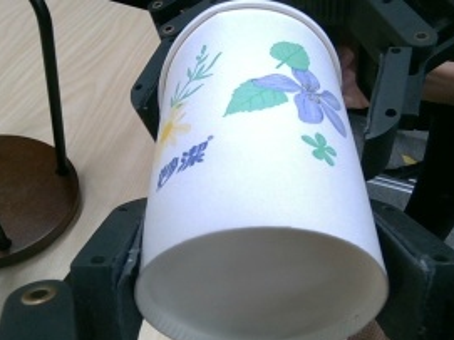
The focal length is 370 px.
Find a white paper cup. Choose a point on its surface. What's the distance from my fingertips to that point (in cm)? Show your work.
Where the fingertips would meet: at (249, 225), depth ≈ 11.4 cm
White paper cup: at (263, 280), depth ≈ 6.7 cm
Ahead = object depth - fingertip depth = 6.7 - 11.4 = -4.7 cm
Right of the fingertips ≈ -0.1 cm
Down from the fingertips ≈ 0.7 cm
Distance = √(ahead² + right² + down²) = √((-4.7)² + (-0.1)² + 0.7²) = 4.8 cm
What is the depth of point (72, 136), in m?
0.288
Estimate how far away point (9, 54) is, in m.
0.348
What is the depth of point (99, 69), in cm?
35.7
